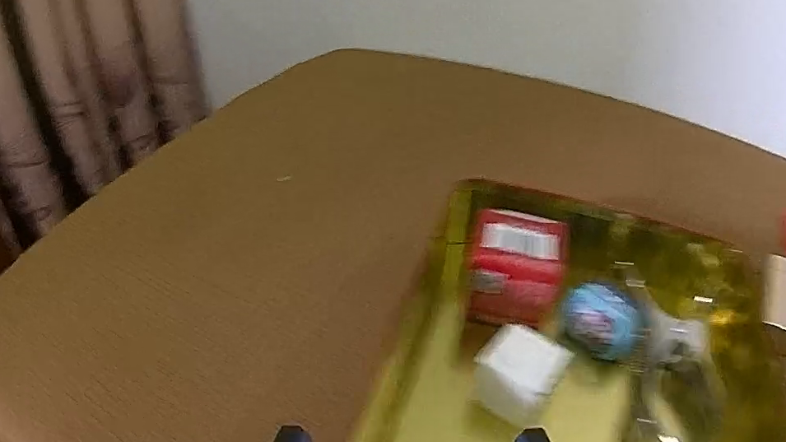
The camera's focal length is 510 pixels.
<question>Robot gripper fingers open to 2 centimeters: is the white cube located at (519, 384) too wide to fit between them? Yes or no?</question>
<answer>yes</answer>
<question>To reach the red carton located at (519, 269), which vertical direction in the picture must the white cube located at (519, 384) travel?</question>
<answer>up</answer>
